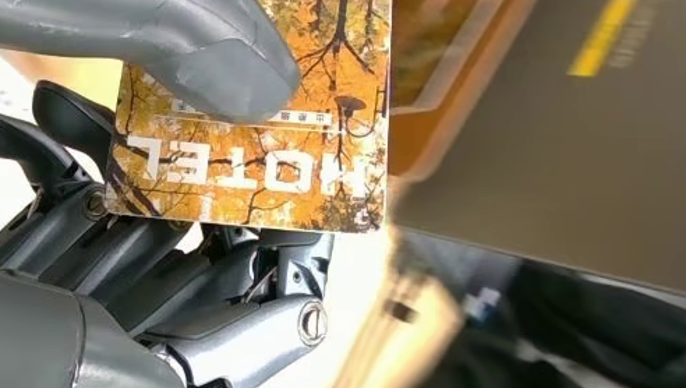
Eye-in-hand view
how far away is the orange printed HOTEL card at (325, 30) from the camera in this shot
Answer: 132 mm
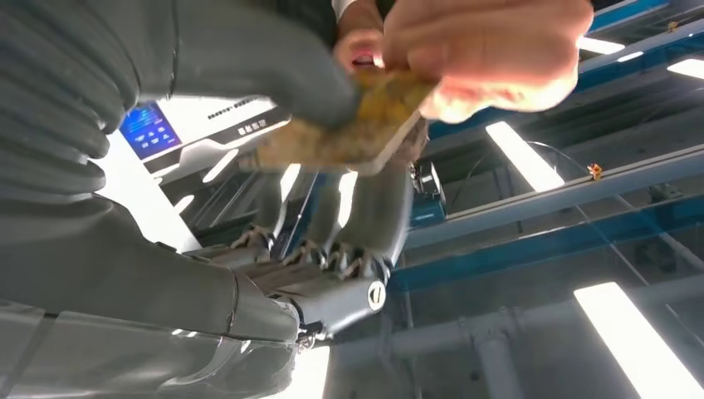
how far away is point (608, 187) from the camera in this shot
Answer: 2225 mm
